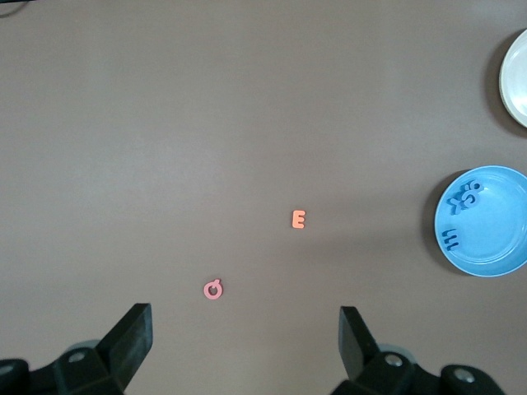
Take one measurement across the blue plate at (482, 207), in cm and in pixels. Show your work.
Actual size ≈ 19.4 cm
Edge pixels: (480, 167), (480, 276)
Size in the image = 276 - 167 = 109 px
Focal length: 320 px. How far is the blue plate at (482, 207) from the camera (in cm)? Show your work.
Depth = focal length × actual size / size in the image = 320 × 19.4 / 109 = 57.0 cm
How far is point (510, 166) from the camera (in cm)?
57.7
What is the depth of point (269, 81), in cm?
56.3
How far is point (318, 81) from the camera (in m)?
0.56
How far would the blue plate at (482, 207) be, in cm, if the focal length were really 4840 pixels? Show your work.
Depth = focal length × actual size / size in the image = 4840 × 19.4 / 109 = 861.4 cm
